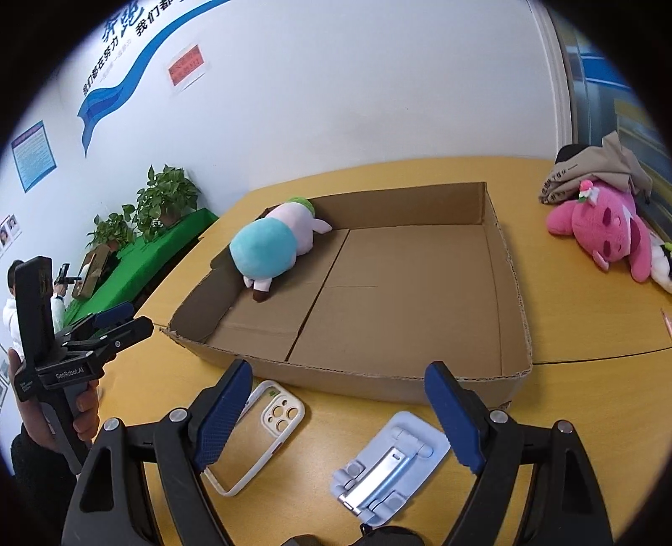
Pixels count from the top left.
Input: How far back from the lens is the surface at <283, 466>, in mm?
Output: ~216 millimeters
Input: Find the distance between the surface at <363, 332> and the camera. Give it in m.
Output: ~0.317 meters
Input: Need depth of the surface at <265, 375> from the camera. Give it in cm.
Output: ~28.0 centimeters
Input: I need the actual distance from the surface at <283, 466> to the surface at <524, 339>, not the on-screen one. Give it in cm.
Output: ~25.3 centimeters
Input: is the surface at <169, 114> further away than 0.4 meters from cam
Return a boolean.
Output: true
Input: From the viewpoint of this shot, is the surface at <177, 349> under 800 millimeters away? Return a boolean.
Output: true
